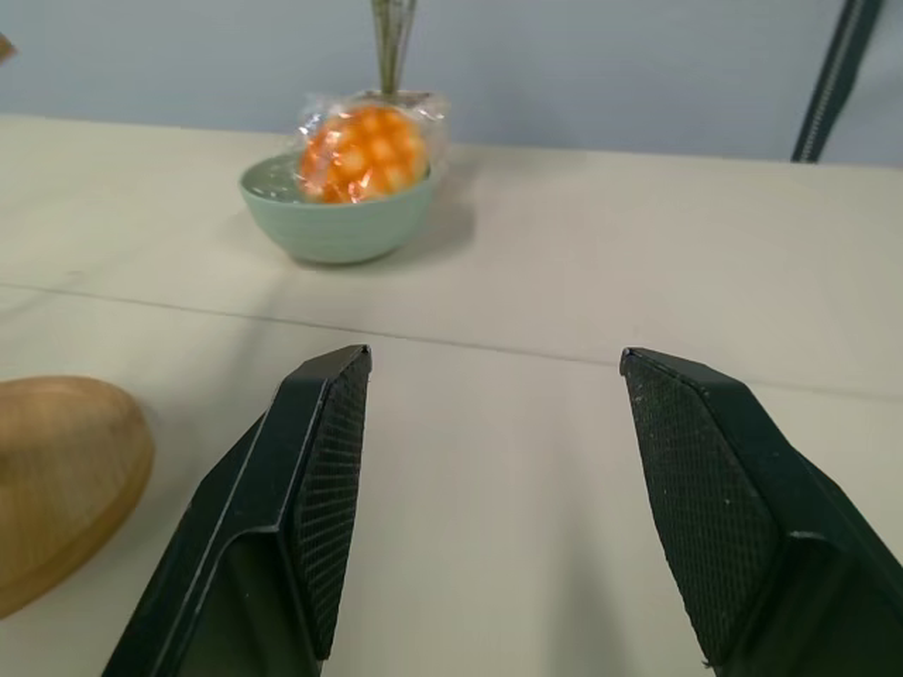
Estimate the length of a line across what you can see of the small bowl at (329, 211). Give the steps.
Real size ≈ 12.1 cm
Edges: (246, 201), (422, 224)
Size in pixels = √((422 - 246)² + (224 - 201)²) = 177 px
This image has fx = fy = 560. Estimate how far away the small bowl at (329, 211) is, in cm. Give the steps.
Depth = focal length · real size / size in pixels = 560 · 12.1 / 177 = 38.3 cm
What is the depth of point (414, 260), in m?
0.415
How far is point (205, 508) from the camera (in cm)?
6.1
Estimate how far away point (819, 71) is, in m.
0.773
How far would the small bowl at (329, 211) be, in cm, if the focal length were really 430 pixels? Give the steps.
Depth = focal length · real size / size in pixels = 430 · 12.1 / 177 = 29.4 cm
